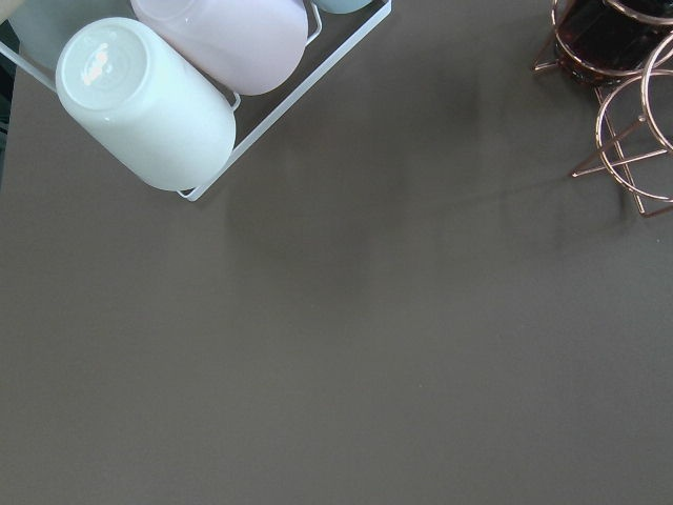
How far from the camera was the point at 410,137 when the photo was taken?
0.388 metres

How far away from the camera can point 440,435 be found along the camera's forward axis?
361 millimetres

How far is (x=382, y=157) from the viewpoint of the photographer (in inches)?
15.27

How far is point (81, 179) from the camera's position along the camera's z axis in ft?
1.328

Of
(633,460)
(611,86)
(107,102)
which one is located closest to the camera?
(107,102)

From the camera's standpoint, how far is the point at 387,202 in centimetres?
38.4

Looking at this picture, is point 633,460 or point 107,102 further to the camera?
point 633,460

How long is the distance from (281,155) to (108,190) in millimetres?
145

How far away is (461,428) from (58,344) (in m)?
0.321

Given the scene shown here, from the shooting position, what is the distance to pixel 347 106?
0.395m

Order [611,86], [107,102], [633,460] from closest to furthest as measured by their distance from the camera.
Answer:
[107,102] → [633,460] → [611,86]

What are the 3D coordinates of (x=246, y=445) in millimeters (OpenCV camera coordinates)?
(-69, 144, 371)

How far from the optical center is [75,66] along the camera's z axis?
237 millimetres

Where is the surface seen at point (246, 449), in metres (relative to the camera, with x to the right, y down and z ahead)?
(-0.068, 0.147, 0.370)

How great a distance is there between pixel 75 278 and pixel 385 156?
269mm

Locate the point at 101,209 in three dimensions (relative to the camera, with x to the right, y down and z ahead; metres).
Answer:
(-0.193, -0.037, 0.401)

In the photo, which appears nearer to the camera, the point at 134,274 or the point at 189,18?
the point at 189,18

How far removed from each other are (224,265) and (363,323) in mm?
119

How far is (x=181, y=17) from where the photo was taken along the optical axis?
0.247 metres

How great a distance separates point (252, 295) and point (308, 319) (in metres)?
0.048

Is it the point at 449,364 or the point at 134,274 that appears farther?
the point at 134,274

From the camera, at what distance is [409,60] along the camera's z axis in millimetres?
395

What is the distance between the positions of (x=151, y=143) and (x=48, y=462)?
0.284m
